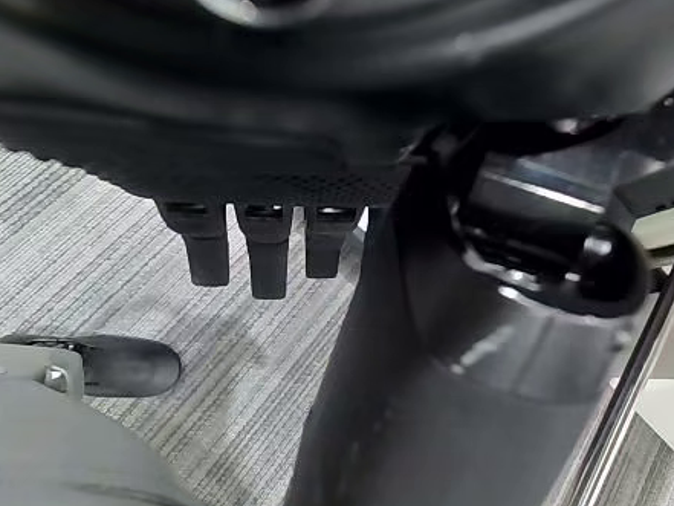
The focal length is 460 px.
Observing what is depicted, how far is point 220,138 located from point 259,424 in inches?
24.18

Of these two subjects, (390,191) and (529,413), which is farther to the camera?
(390,191)

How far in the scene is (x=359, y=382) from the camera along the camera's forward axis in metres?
0.07

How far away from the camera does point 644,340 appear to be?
1.895 ft

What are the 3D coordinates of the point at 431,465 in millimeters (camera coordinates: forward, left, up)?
(66, -14, -31)

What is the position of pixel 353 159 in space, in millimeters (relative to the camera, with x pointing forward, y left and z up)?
(68, -2, 13)

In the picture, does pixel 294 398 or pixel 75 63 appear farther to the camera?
pixel 294 398

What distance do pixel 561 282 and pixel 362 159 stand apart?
0.03 m

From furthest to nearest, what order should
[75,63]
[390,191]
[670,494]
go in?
[670,494] → [390,191] → [75,63]

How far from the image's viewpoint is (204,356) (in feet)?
1.99

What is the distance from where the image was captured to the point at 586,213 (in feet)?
0.21

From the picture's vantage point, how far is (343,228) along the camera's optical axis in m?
0.14

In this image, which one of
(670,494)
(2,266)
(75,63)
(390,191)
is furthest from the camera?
(670,494)

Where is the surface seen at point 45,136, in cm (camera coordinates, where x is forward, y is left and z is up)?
(6.1, 3.8, 1.5)

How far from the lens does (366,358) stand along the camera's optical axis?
7.2 centimetres

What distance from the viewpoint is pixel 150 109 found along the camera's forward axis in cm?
5.6

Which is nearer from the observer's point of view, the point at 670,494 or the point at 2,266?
the point at 2,266

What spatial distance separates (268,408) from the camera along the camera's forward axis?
2.043 feet

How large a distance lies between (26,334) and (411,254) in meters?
0.62

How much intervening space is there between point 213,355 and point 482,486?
585mm

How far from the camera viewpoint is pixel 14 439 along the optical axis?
0.16 meters

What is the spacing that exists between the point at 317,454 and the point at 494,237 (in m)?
0.05
